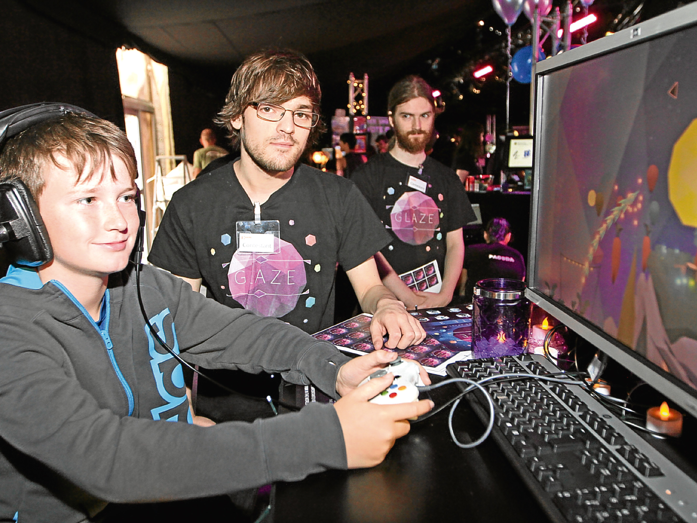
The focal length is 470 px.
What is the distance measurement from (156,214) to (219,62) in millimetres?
2688

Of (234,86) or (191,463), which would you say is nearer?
(191,463)

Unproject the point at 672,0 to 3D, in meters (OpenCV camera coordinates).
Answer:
(2.11, -1.70, 3.15)

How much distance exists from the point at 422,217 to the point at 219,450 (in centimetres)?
196

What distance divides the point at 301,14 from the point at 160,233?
224 inches

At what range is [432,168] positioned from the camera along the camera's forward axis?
2.58 metres

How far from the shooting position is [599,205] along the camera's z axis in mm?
864

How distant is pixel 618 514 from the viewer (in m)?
0.54

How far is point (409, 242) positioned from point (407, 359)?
153 centimetres

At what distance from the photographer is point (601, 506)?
0.55m

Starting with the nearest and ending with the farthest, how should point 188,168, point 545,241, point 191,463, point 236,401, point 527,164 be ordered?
point 191,463, point 545,241, point 236,401, point 527,164, point 188,168

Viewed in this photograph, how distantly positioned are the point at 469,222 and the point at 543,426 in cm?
197

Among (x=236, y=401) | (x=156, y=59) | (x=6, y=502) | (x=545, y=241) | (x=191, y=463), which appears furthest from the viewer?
(x=156, y=59)

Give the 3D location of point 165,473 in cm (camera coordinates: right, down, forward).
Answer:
(-26, 30, 65)

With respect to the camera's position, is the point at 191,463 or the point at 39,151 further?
the point at 39,151

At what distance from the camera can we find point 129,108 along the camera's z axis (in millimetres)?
6255

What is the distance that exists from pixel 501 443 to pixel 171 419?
2.48ft

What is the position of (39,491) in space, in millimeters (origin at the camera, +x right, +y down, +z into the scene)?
(-553, 412, 823)

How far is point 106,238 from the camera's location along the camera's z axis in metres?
0.89

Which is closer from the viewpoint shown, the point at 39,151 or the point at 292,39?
the point at 39,151

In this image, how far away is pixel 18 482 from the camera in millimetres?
829

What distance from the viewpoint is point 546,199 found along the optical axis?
1080 mm

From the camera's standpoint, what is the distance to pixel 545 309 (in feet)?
3.46
